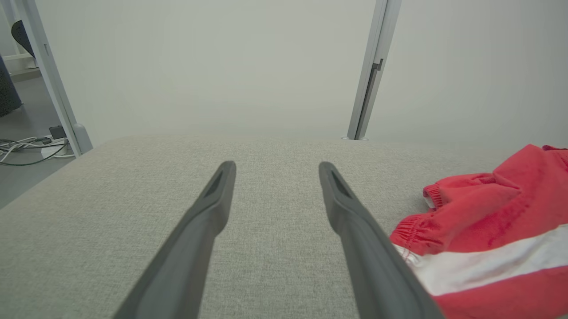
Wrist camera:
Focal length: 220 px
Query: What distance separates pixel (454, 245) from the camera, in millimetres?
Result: Approximately 186 millimetres.
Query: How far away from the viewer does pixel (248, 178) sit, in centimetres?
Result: Looks like 31.7 centimetres.
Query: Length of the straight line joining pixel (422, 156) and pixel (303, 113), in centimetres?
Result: Just about 41.8 centimetres.
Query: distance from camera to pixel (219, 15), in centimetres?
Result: Maybe 61.5 centimetres.
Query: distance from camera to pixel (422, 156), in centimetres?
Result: The camera is 40.7 centimetres from pixel (422, 156).
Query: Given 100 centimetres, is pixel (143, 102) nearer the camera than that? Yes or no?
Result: yes
